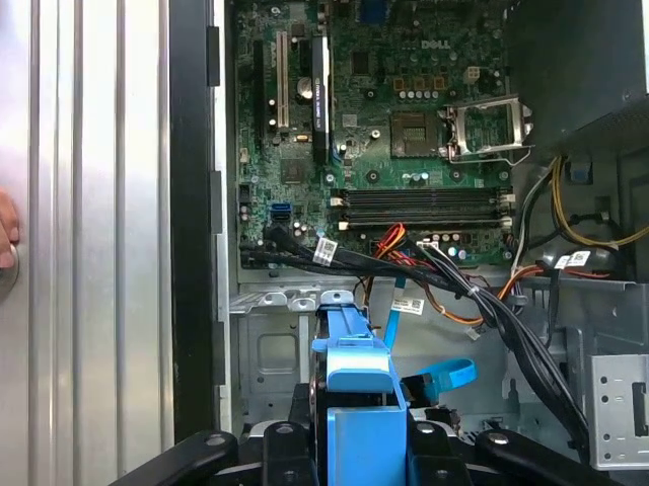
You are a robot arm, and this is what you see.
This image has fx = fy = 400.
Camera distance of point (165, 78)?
Close to 37.7 cm.
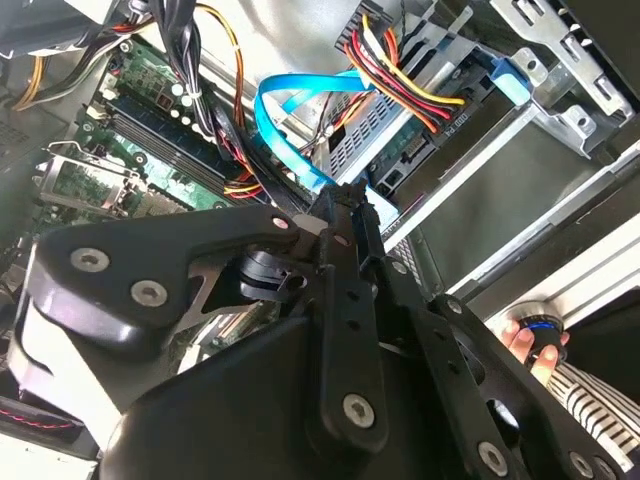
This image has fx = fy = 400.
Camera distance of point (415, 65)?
Close to 20.0 cm.
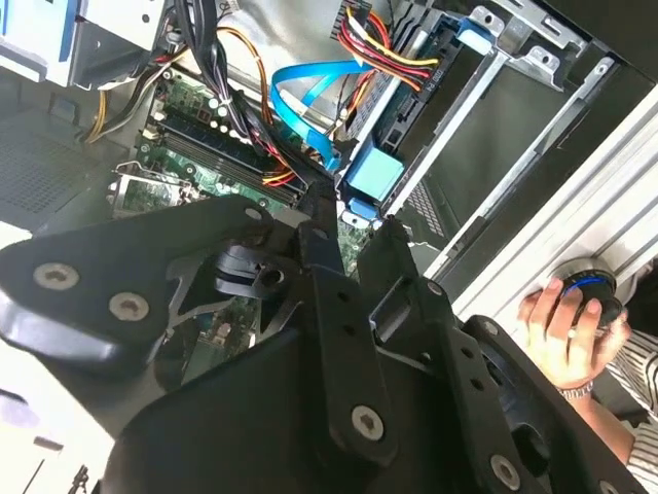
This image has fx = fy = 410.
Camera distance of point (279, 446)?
Close to 6.1 cm.
